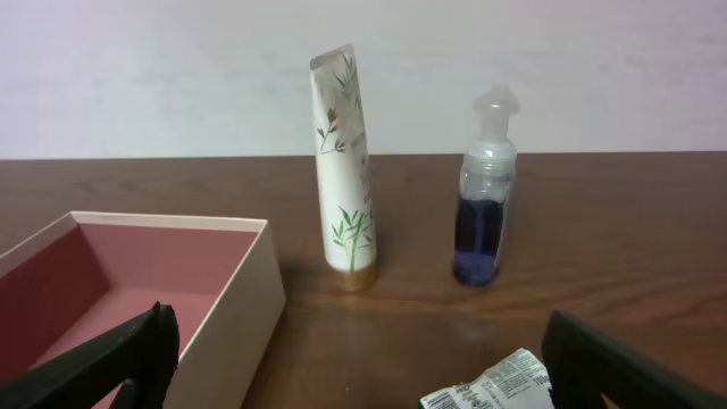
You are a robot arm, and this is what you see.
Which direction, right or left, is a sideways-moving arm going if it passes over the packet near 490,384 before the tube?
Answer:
Left
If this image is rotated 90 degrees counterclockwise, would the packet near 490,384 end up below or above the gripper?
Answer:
Above
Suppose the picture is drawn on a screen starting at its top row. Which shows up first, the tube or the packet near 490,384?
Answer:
The tube
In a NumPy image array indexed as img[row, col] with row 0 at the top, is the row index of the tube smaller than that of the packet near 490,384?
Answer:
Yes
